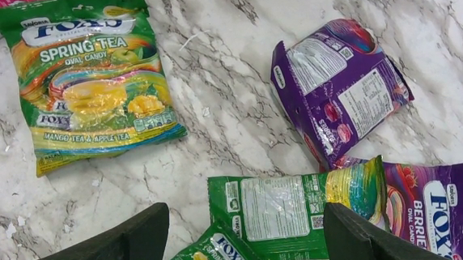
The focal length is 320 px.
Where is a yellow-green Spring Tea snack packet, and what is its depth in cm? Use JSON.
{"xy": [95, 98], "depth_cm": 27.6}
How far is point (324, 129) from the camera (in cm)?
30.8
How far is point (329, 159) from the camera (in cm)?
29.9
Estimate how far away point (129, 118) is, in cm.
27.9
